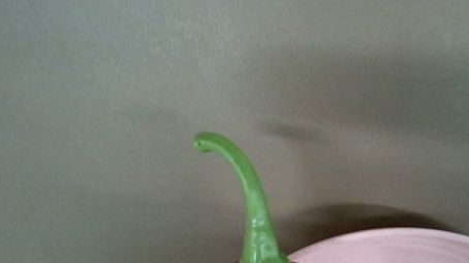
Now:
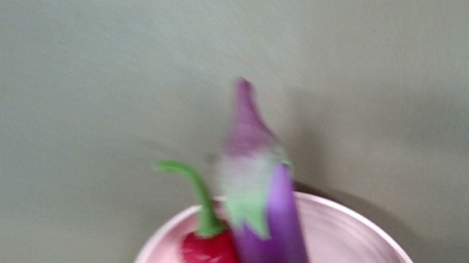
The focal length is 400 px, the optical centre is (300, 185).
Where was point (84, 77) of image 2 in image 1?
[120, 101]
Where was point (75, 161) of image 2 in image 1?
[113, 209]
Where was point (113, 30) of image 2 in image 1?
[156, 36]
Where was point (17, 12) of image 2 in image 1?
[23, 22]
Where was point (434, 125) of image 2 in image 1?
out of view
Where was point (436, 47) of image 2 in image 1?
out of view
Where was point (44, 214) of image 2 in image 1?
out of view
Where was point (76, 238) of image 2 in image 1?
out of view
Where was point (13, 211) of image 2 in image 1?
out of view
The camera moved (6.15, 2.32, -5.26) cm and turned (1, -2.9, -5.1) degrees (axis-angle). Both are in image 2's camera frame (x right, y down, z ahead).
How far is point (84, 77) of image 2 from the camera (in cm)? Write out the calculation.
Same point in image 1: (120, 101)
Lens distortion: small
With the camera's turn undone = (120, 101) rotated by (-1, 2.9, 5.1) degrees = (152, 96)
Parallax in x = 152 − 84 = 68 px
Pixels from centre = 152 − 300 = -148 px
Depth = (focal length × move right − pixels from centre × move ahead) ÷ parallax = (400 × 6.15 − (-148) × (-5.26)) ÷ 68 = (2460 − 778.48) ÷ 68 = 1681.52 ÷ 68 = 24.7 cm
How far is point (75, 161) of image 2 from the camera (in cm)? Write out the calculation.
Same point in image 1: (113, 209)
Lens distortion: small
With the camera's turn undone = (113, 209) rotated by (-1, 2.9, 5.1) degrees = (135, 200)
Parallax in x = 135 − 75 = 60 px
Pixels from centre = 135 − 300 = -165 px
Depth = (focal length × move right − pixels from centre × move ahead) ÷ parallax = (400 × 6.15 − (-165) × (-5.26)) ÷ 60 = (2460 − 867.9) ÷ 60 = 1592.1 ÷ 60 = 26.5 cm
